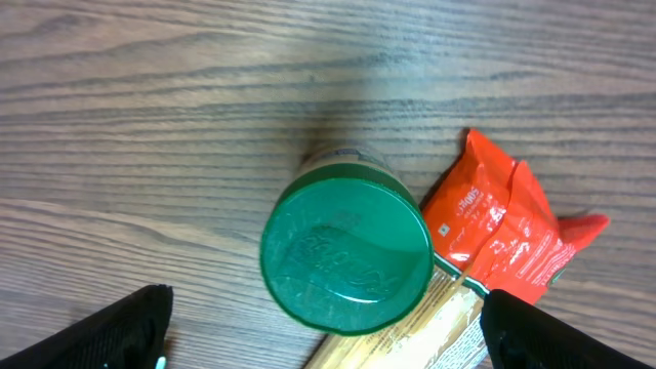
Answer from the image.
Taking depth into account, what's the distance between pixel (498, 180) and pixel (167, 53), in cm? They're about 19.6 cm apart.
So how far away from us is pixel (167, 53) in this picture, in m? Its depth is about 0.190 m.
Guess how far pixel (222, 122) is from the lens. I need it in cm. It's roughly 19.8 cm from the lens.
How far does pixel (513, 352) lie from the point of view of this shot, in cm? The depth is 8.1 cm.
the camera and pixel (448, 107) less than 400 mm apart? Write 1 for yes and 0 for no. 1
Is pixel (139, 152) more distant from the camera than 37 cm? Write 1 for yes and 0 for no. 0
